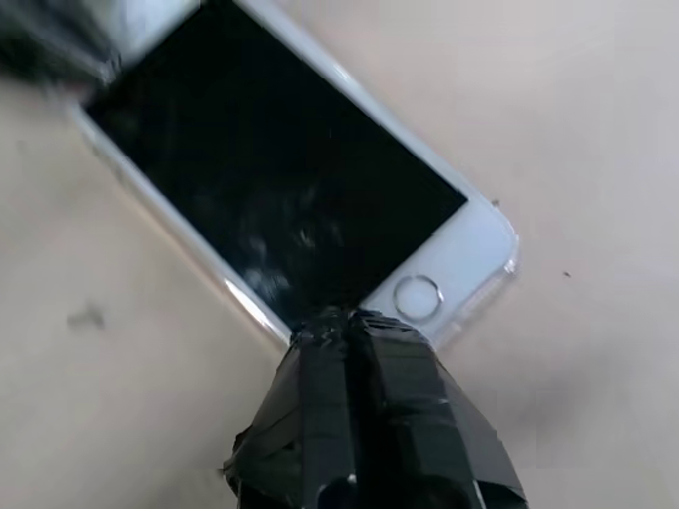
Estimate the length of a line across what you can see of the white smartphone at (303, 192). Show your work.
Real span ≈ 10.1 cm
Edge pixels: (155, 48), (446, 332)
Apparent span = √((446 - 155)² + (332 - 48)²) = 407 px
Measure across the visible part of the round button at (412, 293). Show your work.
Real span ≈ 1.1 cm
Edge pixels: (399, 280), (434, 316)
Apparent span = √((434 - 399)² + (316 - 280)²) = 50 px
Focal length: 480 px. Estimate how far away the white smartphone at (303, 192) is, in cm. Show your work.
Depth = focal length × real span / apparent span = 480 × 10.1 / 407 = 11.9 cm
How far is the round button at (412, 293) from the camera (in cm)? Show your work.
Depth = focal length × real span / apparent span = 480 × 1.1 / 50 = 10.6 cm
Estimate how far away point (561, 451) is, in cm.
9.9
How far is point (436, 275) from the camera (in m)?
0.108
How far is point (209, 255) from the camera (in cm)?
11.1
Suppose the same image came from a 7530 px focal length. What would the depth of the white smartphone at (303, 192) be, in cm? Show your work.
Depth = focal length × real span / apparent span = 7530 × 10.1 / 407 = 186.9 cm
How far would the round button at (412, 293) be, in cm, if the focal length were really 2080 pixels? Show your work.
Depth = focal length × real span / apparent span = 2080 × 1.1 / 50 = 45.8 cm
